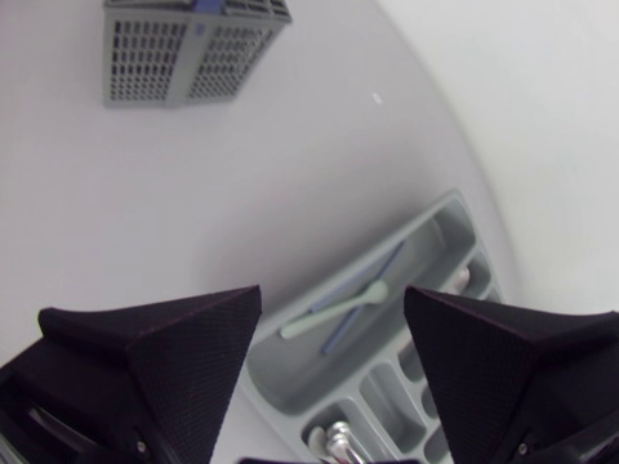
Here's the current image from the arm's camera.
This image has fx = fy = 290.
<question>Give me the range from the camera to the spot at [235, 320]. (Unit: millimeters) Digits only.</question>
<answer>90</answer>
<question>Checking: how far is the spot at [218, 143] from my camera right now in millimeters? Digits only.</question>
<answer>263</answer>
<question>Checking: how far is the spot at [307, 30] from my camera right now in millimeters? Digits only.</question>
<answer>386</answer>
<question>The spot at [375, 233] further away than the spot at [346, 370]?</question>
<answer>yep</answer>
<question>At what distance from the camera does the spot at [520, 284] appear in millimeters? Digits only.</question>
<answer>573</answer>
